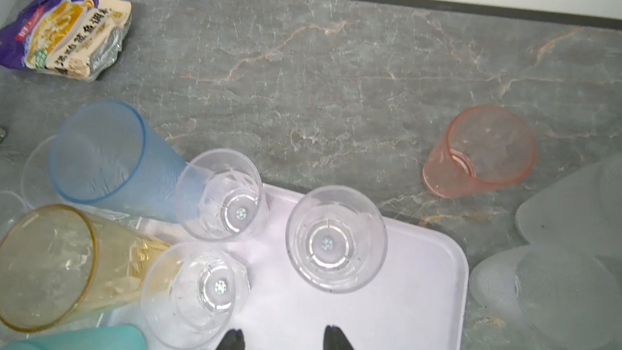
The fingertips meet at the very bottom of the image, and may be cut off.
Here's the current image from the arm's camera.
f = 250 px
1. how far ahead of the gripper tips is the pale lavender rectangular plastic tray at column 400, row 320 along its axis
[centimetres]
12.3 centimeters
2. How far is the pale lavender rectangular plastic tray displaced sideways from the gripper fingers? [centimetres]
right 12.4 centimeters
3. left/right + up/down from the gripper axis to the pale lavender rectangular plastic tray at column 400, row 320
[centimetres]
right 12.4 centimeters; down 14.1 centimeters
